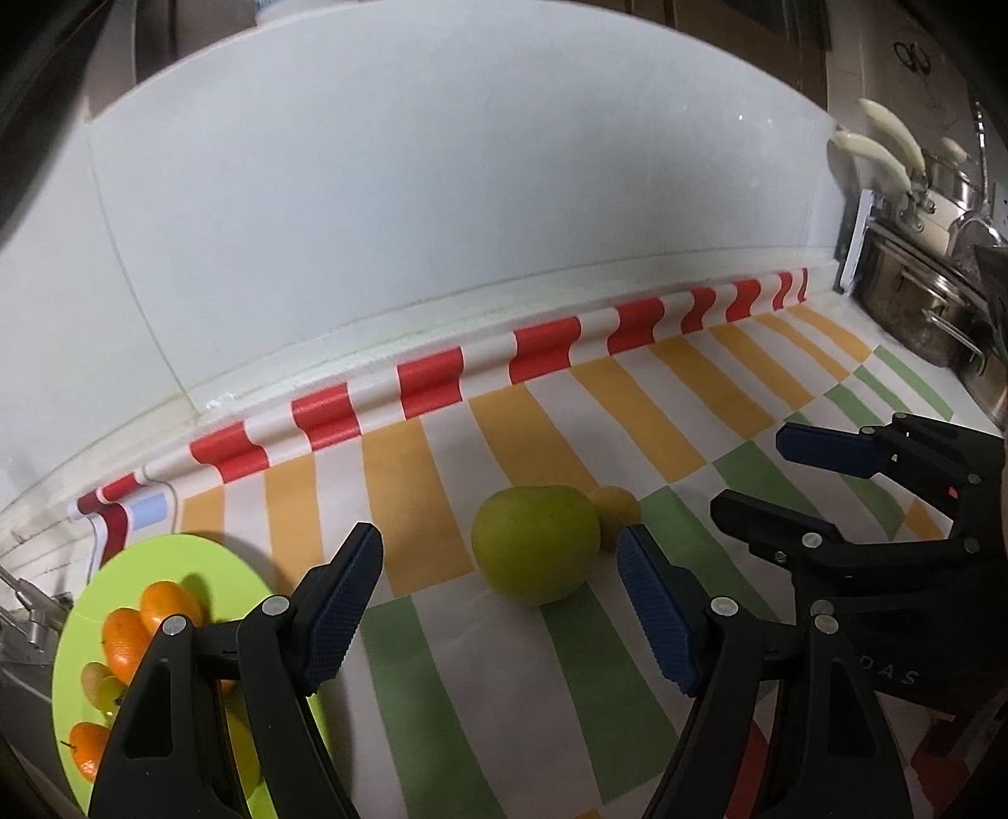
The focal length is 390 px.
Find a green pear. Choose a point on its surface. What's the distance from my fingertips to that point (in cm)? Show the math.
Where the fingertips would meet: at (498, 529), depth ≈ 13.1 cm
Green pear: at (534, 545), depth ≈ 12.4 cm
Ahead = object depth - fingertip depth = 12.4 - 13.1 = -0.7 cm
Right of the fingertips ≈ 1.2 cm
Down from the fingertips ≈ 0.4 cm
Distance = √(ahead² + right² + down²) = √((-0.7)² + 1.2² + 0.4²) = 1.4 cm
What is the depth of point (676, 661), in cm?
6.5
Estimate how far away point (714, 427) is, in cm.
20.7
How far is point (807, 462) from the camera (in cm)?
13.5
